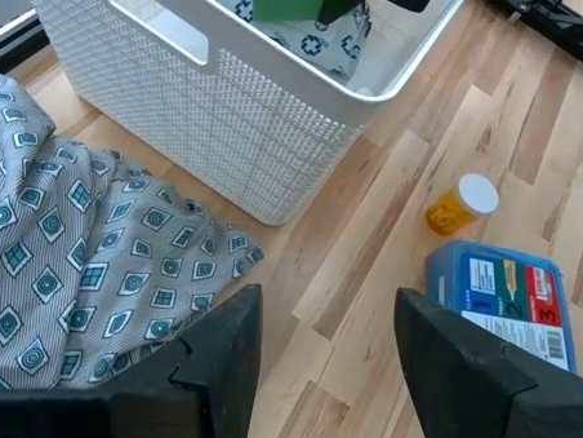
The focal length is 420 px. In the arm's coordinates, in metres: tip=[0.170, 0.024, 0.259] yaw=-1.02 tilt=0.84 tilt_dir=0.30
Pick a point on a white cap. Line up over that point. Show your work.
White cap: at (476, 189)
Spot straight below the gripper: (223, 400)
Offset right in the image ≈ 0.228 m
Offset up in the image ≈ 0.196 m
Image right, in the arm's axes = (cos(yaw), sin(yaw)) = (cos(-1.02), sin(-1.02)) = (0.523, -0.852)
Image up, in the arm's axes = (-sin(yaw), cos(yaw)) = (0.852, 0.523)
Move = offset right × image right + offset up × image up = 0.228 × (0.523, -0.852) + 0.196 × (0.852, 0.523) = (0.286, -0.092) m
New position = tip + move = (0.170, 0.024) + (0.286, -0.092) = (0.456, -0.068) m
Distance to move = √(0.286² + (-0.092)²) = 0.300 m
Already lined up (within 0.02 m)? 0.300 ≥ 0.02, so no
